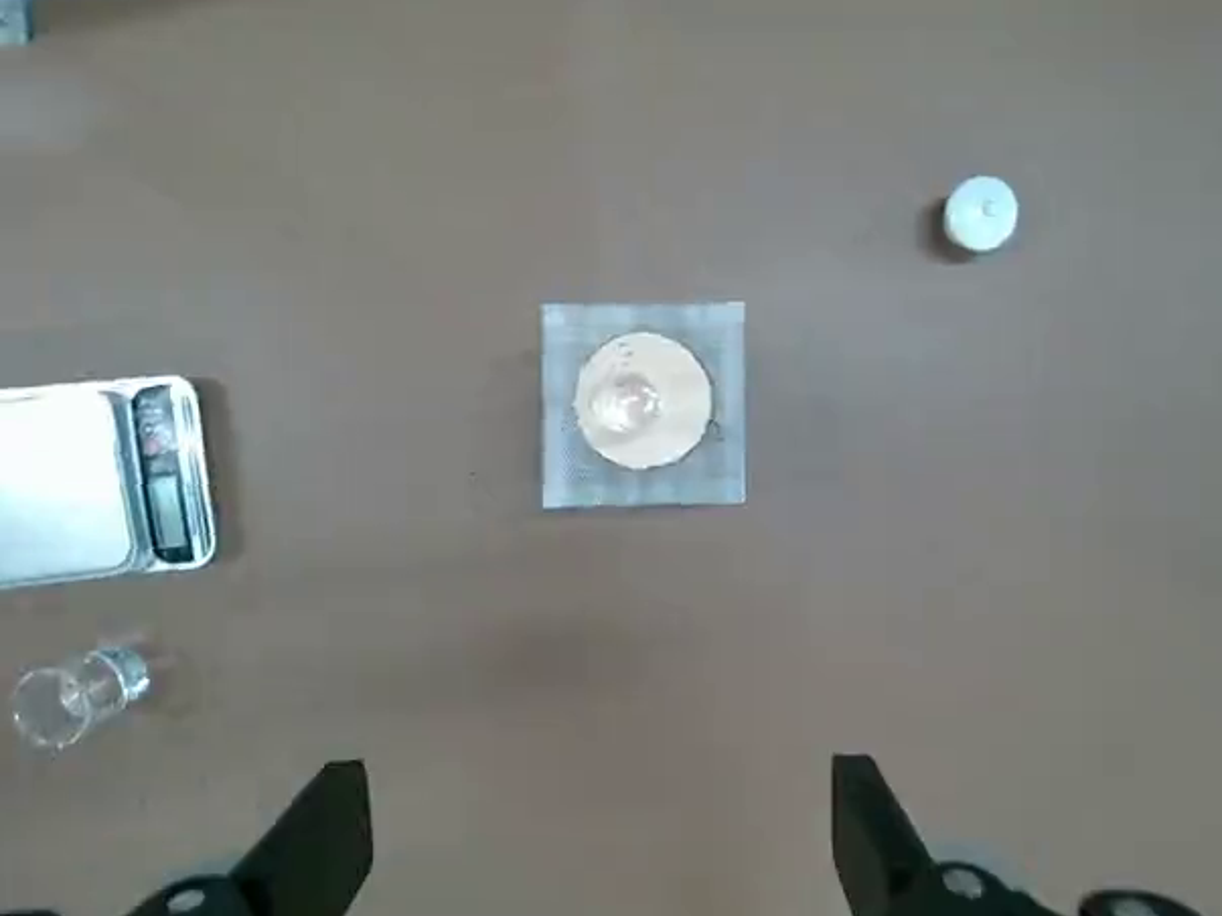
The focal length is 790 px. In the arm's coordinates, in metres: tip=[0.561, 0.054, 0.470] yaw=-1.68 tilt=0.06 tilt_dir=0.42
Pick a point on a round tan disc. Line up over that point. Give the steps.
Round tan disc: pixel (641, 402)
Going straight down, the gripper lands at: (659, 517)
Error right in the image ~ -0.008 m
Error up in the image ~ 0.086 m
Image right, in the arm's axes = (cos(yaw), sin(yaw)) = (cos(-1.68), sin(-1.68)) = (-0.109, -0.994)
Image up, in the arm's axes = (-sin(yaw), cos(yaw)) = (0.994, -0.109)
Move = error right * image right + error up * image up = -0.008 * (-0.109, -0.994) + 0.086 * (0.994, -0.109) = (0.086, -0.001) m
Target = tip + move = (0.561, 0.054) + (0.086, -0.001) = (0.647, 0.053) m
Length of the move = sqrt(0.086**2 + (-0.001)**2) = 0.086 m
Lined up before the move (within 0.02 m)? 0.086 >= 0.02, so no
